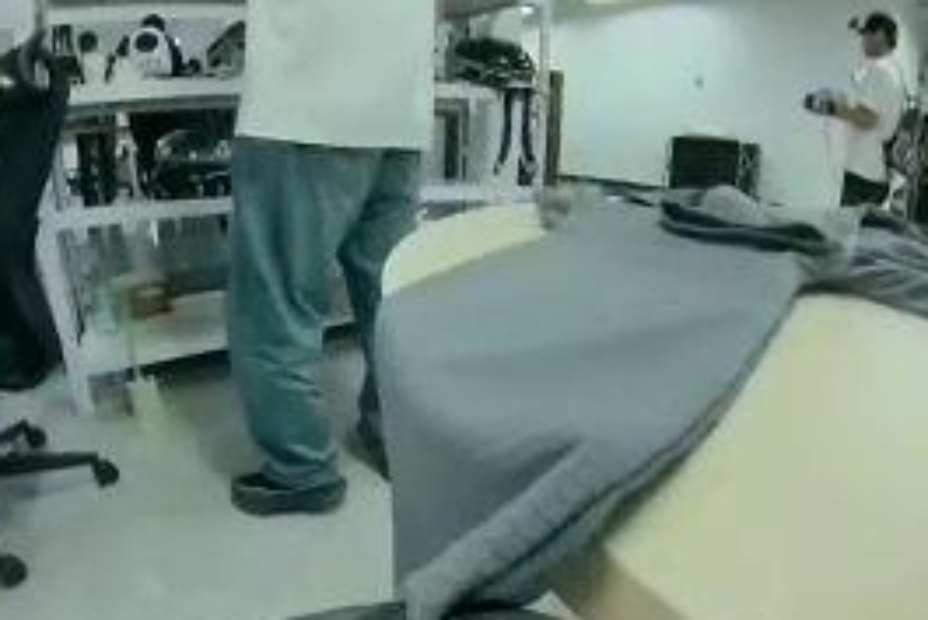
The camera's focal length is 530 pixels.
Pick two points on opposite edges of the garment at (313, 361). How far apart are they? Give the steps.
Physical size ~ 72.9 cm
Edges: (305, 486), (328, 147)
Size in pixels = sqrt((328 - 305)**2 + (486 - 147)**2) = 340 px
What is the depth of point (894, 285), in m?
0.257
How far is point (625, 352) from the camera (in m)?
0.179
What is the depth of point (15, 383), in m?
1.041
